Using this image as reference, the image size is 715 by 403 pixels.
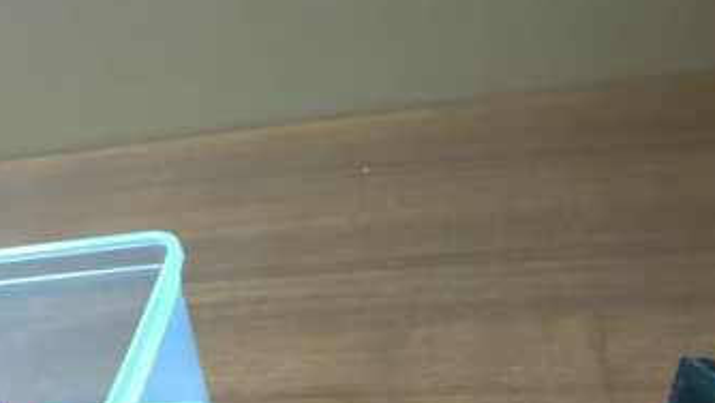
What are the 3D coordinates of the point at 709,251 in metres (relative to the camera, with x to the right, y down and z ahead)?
(0.197, 0.027, 0.400)

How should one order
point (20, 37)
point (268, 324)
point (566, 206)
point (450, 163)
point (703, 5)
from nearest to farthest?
point (268, 324) < point (566, 206) < point (450, 163) < point (703, 5) < point (20, 37)

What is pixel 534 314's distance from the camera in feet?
1.247

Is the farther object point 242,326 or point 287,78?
point 287,78

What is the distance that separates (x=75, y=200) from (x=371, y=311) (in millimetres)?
313

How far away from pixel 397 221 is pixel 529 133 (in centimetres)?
14.9

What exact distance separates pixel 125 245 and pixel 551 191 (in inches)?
11.40

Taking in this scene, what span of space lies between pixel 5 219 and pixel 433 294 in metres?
0.381

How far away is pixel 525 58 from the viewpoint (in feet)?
1.981

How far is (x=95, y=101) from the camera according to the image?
0.654 m

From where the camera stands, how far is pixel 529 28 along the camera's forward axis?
1.933 ft

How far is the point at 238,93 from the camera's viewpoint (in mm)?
639

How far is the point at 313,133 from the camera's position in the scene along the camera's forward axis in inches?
24.40

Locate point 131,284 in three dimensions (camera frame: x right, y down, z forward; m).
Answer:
(-0.105, 0.038, 0.324)

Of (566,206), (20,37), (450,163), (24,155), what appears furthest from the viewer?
(24,155)

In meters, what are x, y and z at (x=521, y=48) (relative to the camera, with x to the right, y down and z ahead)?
(0.142, -0.134, 0.599)

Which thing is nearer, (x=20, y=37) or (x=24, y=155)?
(x=20, y=37)

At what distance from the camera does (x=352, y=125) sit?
0.620 m

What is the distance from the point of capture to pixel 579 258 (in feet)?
1.360

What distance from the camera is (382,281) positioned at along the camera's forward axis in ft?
1.397

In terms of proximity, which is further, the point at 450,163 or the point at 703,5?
the point at 703,5

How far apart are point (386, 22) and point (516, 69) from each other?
0.123 meters

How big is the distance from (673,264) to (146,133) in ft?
1.572
